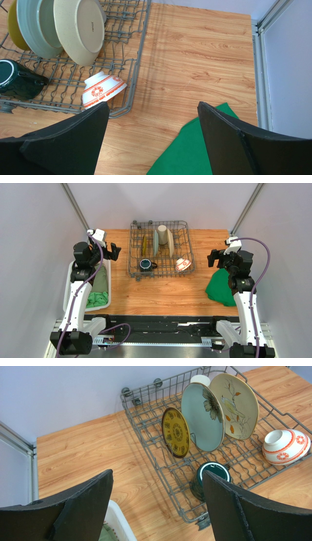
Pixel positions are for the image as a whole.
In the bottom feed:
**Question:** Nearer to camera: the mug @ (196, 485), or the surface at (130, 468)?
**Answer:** The mug @ (196, 485)

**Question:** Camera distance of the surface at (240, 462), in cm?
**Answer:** 49.3 centimetres

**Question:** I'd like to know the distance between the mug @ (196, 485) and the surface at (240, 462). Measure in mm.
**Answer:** 200 millimetres

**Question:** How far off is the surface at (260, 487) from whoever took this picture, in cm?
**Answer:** 45.3 centimetres

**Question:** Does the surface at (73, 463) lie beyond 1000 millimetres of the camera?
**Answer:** No

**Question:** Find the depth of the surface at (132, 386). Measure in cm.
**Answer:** 55.6 centimetres

